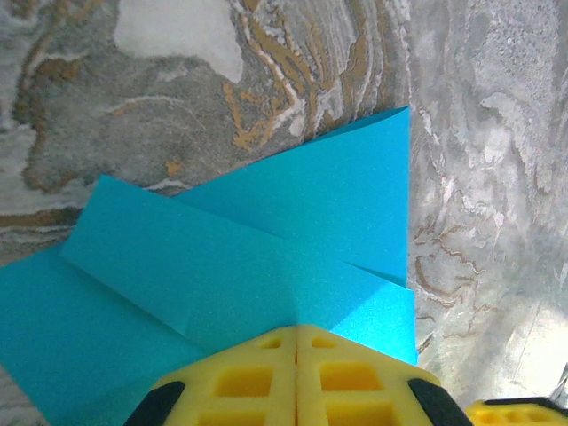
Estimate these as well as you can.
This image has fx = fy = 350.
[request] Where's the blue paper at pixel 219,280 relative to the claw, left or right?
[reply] That's left.
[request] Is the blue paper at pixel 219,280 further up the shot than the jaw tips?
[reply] Yes.
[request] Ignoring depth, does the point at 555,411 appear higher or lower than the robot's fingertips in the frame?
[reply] In the frame, the point at 555,411 appears lower than the robot's fingertips.
